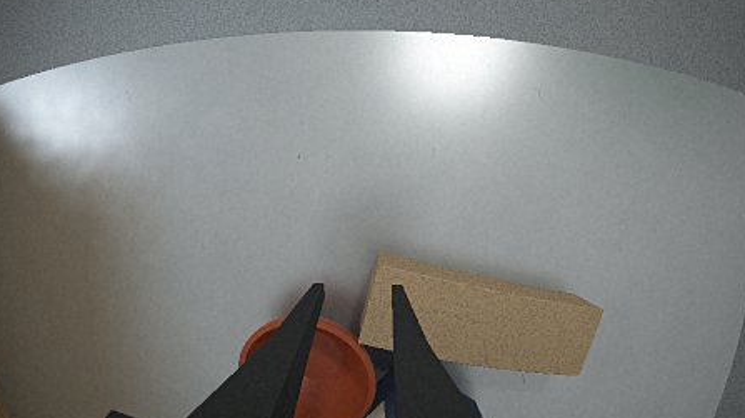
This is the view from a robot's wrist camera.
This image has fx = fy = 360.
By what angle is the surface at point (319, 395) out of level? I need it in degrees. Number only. 50
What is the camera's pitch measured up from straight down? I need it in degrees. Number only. 4
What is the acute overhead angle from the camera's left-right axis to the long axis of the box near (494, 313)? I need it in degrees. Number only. 15
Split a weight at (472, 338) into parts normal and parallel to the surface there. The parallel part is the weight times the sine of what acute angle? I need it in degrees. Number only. 0
